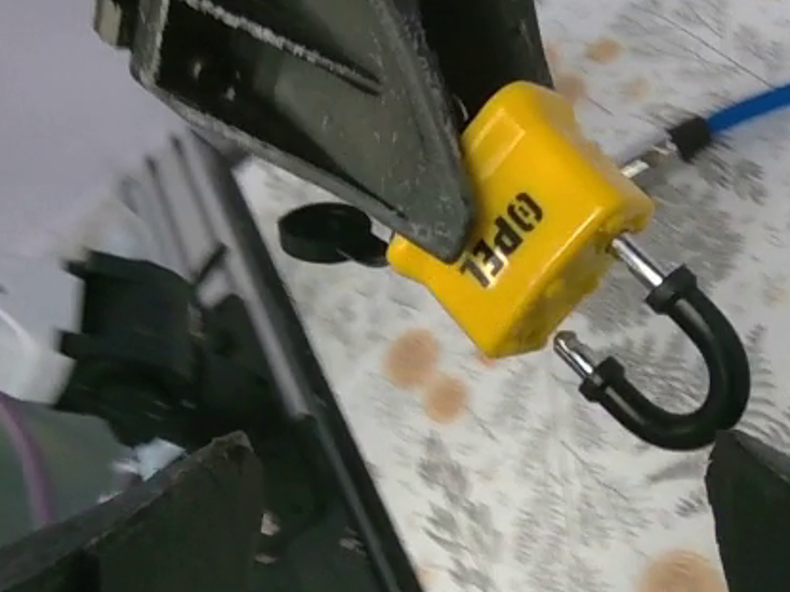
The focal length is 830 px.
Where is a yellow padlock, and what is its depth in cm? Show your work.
Location: (556, 199)
Edge pixels: (442, 305), (589, 141)
Span in the image = √((589 − 442)² + (305 − 141)²) = 220 px
Actual span ≈ 4.4 cm
Distance = focal length × actual span / span in the image = 830 × 4.4 / 220 = 16.6 cm
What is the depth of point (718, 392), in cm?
15.3
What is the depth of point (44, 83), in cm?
64.6
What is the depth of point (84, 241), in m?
0.717
